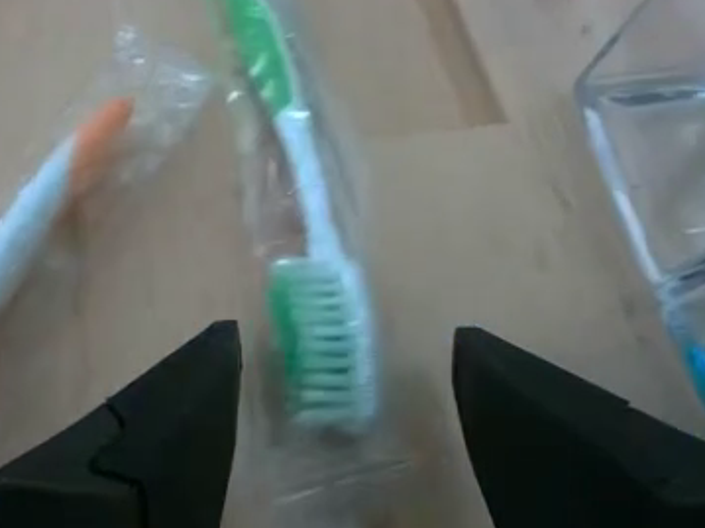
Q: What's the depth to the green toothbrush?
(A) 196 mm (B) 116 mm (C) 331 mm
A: (B) 116 mm
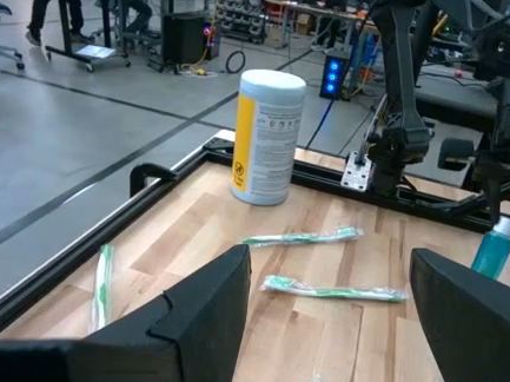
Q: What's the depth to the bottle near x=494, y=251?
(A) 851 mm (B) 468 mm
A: (B) 468 mm
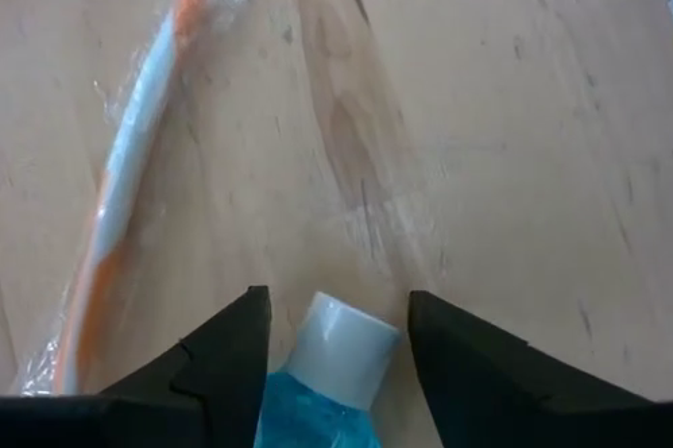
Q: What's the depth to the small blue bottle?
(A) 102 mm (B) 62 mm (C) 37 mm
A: (A) 102 mm
